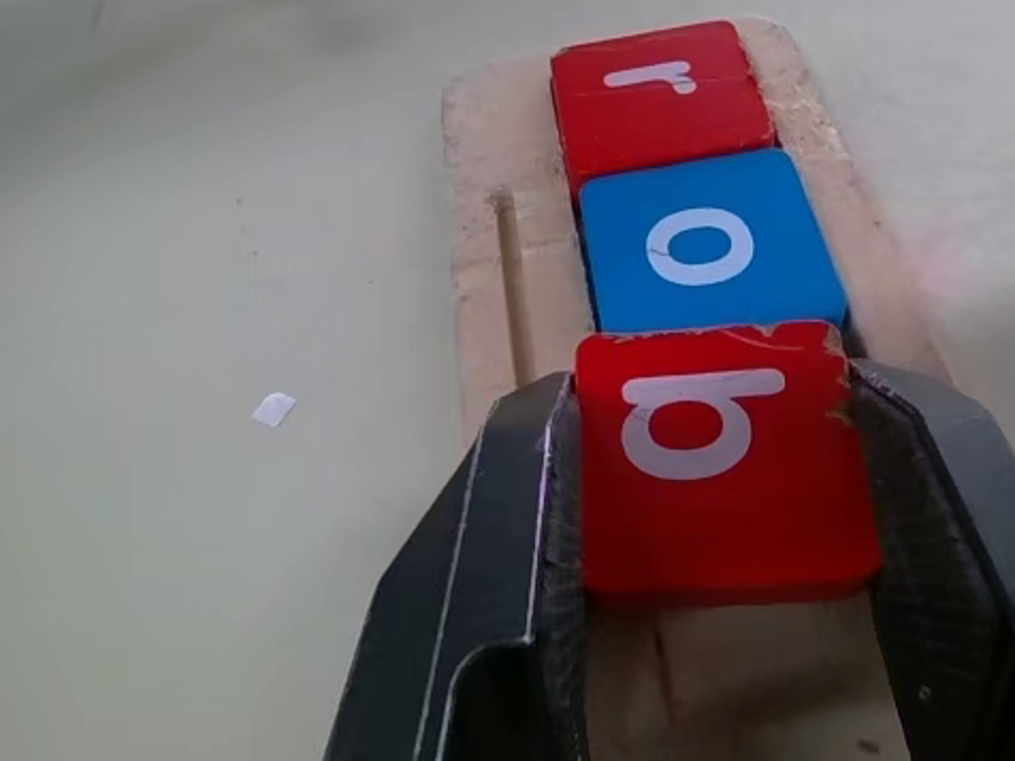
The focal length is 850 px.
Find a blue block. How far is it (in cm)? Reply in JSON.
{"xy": [706, 241], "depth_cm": 11.1}
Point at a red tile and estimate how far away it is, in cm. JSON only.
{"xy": [726, 487], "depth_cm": 8.8}
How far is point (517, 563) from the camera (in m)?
0.065
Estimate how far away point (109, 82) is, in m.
0.157
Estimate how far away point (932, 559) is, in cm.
6.9
